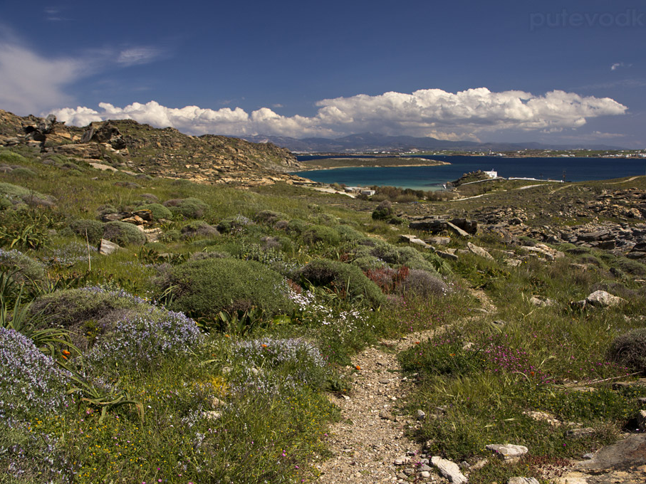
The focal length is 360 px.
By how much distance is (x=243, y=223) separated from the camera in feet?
38.8

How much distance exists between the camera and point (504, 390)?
4.20 m

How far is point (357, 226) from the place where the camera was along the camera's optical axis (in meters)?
16.8

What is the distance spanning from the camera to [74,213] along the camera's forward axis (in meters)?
11.1

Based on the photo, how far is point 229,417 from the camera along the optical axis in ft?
10.8

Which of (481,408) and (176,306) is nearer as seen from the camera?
(481,408)

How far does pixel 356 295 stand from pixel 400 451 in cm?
368

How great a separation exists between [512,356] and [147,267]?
6.49 meters

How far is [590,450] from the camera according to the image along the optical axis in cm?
317

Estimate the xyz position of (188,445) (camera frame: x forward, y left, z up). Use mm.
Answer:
(2918, 1051, -1603)

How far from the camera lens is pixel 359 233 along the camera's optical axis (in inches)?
493

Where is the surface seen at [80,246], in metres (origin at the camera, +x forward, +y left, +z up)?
(7.99, 5.13, -0.10)

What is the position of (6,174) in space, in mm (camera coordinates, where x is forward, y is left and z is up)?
(15919, 13193, 2814)

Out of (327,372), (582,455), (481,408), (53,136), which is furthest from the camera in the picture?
(53,136)

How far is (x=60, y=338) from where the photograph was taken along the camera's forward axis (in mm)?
4168

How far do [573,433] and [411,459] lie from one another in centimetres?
159

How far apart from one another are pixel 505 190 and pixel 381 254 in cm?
5482

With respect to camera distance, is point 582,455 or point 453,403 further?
point 453,403

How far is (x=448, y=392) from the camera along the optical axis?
4.30 metres

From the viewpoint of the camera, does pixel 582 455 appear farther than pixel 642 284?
No

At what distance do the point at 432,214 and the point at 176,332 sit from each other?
1166 inches

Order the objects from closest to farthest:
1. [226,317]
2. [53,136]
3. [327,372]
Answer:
[327,372], [226,317], [53,136]

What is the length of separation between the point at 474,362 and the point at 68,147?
44.9m
